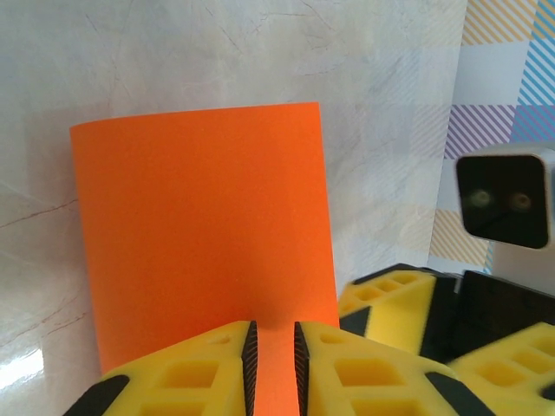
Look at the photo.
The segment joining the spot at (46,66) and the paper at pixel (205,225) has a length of 2.3 inches.
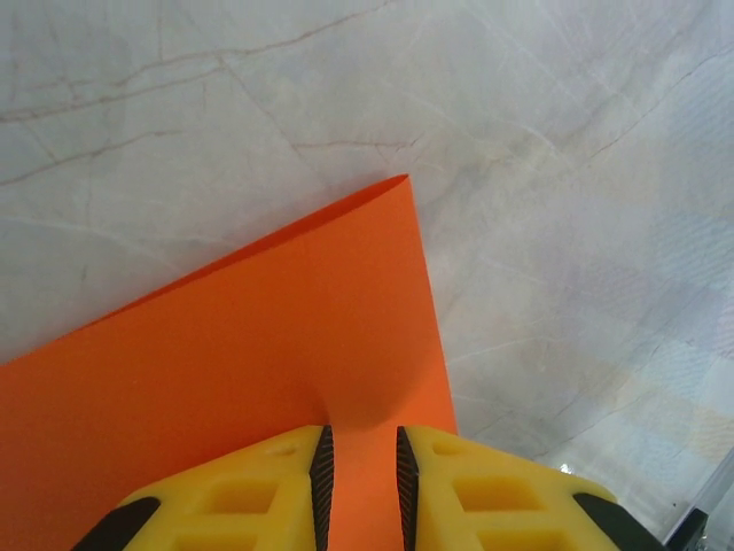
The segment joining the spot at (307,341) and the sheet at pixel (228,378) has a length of 0.6 inches.
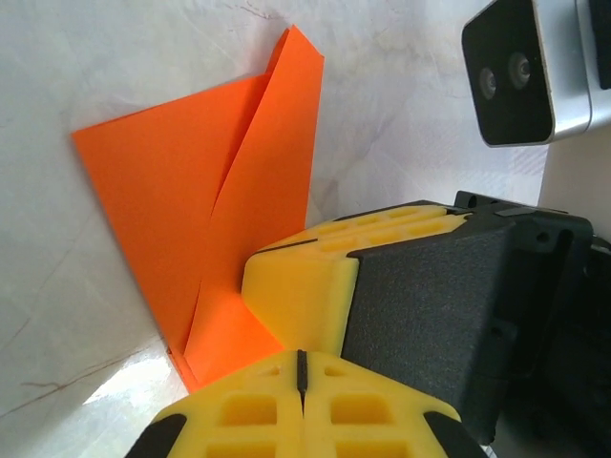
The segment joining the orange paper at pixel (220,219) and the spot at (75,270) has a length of 1.5 inches.
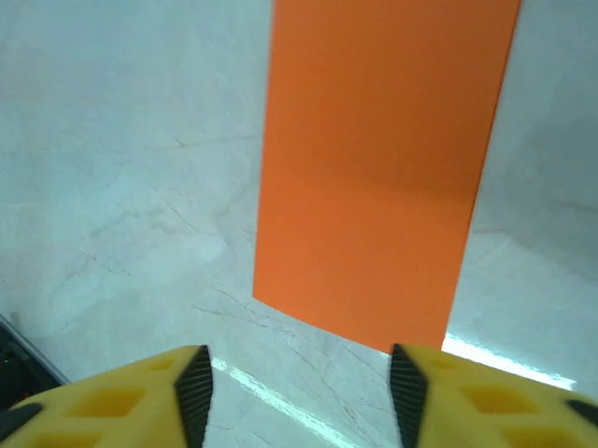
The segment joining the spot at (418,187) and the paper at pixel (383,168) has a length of 0.6 inches.
